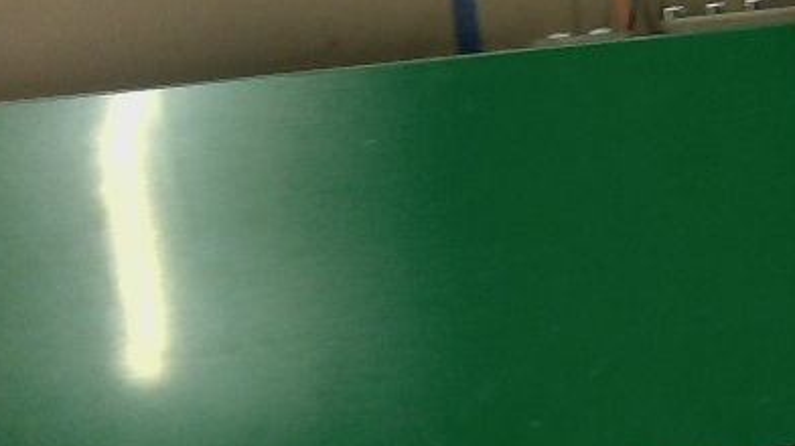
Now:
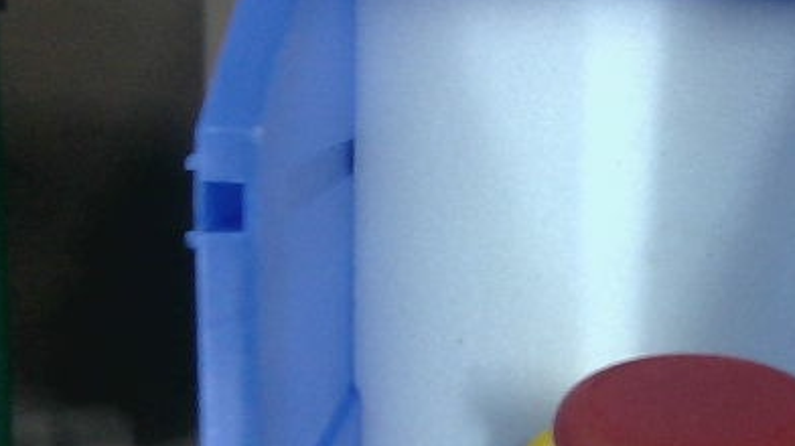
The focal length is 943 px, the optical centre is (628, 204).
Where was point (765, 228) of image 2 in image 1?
out of view
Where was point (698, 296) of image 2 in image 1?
out of view
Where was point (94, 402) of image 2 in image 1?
out of view
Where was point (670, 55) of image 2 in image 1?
out of view
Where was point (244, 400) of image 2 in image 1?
out of view
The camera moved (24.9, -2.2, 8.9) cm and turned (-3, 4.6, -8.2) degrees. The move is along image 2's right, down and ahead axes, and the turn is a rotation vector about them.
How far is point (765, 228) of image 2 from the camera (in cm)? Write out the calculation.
Match in image 1: out of view, so can't triangulate
Depth by eye ~ 31.9 cm
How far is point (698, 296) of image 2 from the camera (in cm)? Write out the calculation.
Match in image 1: out of view, so can't triangulate
Depth by eye ~ 32.0 cm
